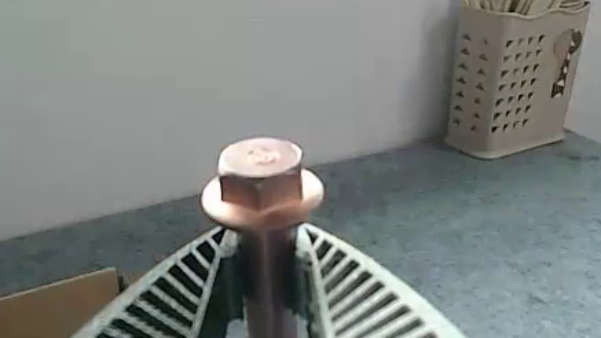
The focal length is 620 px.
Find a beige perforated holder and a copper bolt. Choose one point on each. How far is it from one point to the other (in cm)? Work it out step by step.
Beige perforated holder: at (516, 61), depth ≈ 65.5 cm
Copper bolt: at (260, 195), depth ≈ 10.9 cm
Difference in the image plane ≈ 26.5 cm
Depth difference = 65.5 - 10.9 = 54.6 cm
Straight-line distance = √(difference in the image plane² + depth difference²) = √(26.5² + 54.6²) = 60.7 cm
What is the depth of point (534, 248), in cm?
51.4
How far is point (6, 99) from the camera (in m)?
0.460
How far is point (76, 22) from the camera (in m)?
0.466
